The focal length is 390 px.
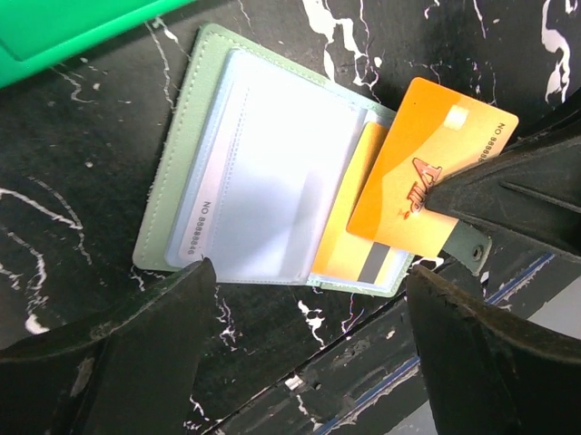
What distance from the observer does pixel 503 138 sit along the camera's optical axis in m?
0.178

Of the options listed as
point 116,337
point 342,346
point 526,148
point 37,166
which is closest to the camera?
point 116,337

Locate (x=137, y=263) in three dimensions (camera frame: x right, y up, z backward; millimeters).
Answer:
(-67, -20, -175)

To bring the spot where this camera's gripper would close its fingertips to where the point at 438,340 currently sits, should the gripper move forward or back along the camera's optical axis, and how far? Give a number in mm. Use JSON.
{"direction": "back", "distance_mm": 43}

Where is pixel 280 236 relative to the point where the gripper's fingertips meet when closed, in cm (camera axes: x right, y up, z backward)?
(-1.1, 1.0, -4.1)

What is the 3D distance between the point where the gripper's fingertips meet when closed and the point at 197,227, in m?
0.056

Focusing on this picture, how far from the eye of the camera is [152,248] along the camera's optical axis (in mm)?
175

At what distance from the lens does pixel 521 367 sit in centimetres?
6.3

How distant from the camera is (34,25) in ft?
0.332

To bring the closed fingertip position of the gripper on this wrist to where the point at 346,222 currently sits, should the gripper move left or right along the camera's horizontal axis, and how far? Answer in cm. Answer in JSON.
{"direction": "right", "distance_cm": 2.3}

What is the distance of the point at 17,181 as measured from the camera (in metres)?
0.147

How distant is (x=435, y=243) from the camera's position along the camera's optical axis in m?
0.205

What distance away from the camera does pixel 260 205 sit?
0.180 metres

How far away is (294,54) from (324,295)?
132mm

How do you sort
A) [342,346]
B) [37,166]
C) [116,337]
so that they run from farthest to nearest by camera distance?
[342,346], [37,166], [116,337]

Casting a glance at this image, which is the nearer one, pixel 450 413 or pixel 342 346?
pixel 450 413

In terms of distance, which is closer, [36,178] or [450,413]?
[450,413]

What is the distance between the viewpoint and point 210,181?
0.555ft

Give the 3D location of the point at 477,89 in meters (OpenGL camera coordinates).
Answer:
(0.108, 0.074, -0.220)

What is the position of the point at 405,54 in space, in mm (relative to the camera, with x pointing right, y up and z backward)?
(57, 81, -192)

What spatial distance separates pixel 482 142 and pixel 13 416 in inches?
7.49

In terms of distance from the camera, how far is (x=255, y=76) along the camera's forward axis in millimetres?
158

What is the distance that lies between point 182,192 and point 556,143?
16.3 centimetres

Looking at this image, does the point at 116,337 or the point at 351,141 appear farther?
the point at 351,141

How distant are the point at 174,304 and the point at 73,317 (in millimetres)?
93

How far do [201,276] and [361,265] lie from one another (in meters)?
0.112
